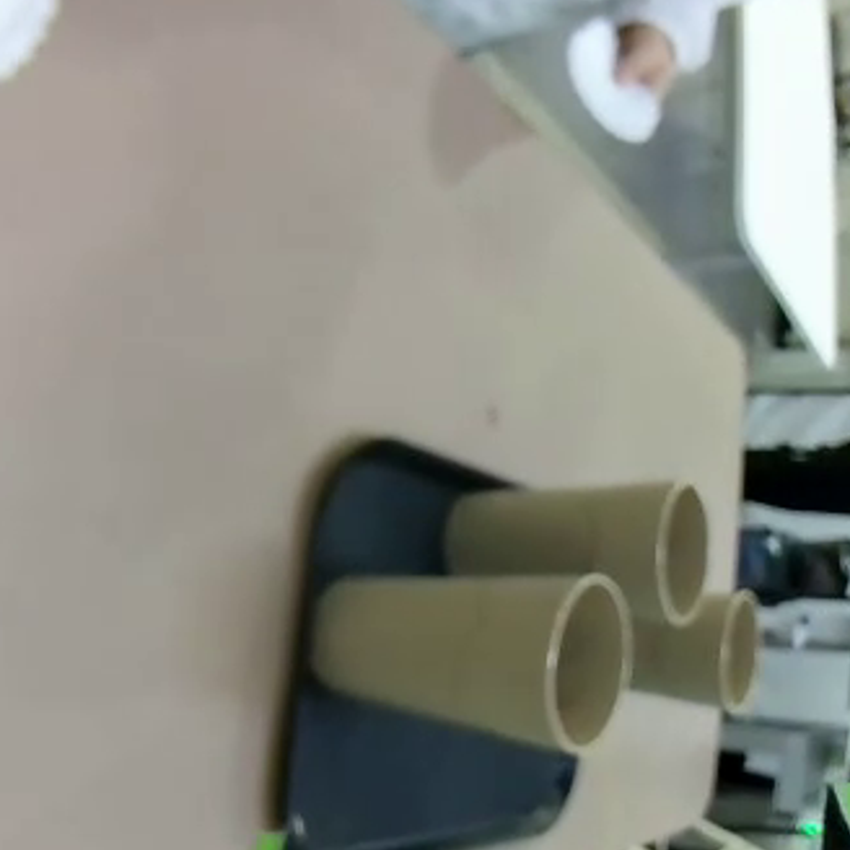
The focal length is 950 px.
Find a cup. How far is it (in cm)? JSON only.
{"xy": [514, 656], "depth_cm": 43.6}
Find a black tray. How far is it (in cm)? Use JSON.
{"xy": [387, 786], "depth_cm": 57.1}
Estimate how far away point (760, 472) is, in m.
2.697
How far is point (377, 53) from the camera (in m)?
0.558
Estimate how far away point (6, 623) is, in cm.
35.7
